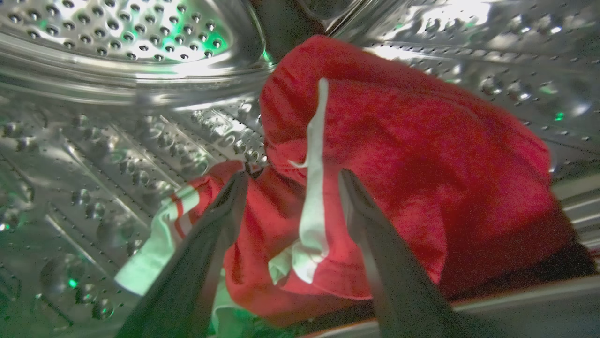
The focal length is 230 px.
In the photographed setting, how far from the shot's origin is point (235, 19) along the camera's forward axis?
0.822 ft
